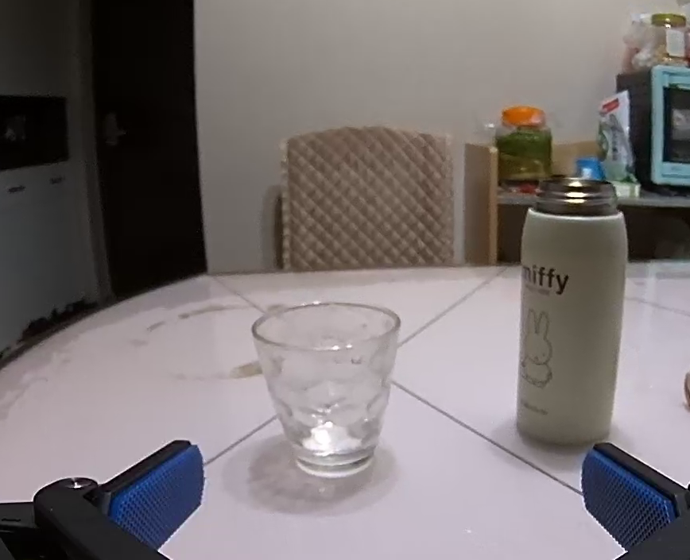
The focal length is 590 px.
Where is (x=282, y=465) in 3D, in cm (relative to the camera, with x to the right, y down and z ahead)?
(-3.9, 11.3, 35.6)

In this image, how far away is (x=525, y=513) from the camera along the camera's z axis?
0.291 meters

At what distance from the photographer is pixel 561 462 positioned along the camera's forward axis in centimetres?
33.6

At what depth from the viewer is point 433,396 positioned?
1.442 feet

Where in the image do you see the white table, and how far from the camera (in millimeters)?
(436, 532), 284 millimeters

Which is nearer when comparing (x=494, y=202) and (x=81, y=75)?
(x=494, y=202)

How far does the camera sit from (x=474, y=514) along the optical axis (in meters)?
0.294

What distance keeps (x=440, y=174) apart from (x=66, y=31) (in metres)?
2.449

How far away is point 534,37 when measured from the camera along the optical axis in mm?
1445

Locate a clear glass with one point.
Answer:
(324, 390)

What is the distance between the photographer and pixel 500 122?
1.420 meters

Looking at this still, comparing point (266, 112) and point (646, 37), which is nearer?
point (646, 37)

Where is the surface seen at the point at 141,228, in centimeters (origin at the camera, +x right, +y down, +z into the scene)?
(-109.4, -28.1, 308.9)

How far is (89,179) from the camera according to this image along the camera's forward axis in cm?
300.7

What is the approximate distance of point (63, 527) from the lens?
3.21 inches

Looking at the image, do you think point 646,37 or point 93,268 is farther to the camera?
point 93,268

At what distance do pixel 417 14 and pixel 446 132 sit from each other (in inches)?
12.86

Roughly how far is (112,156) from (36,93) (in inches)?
23.08

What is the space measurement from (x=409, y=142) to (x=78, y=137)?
2244mm
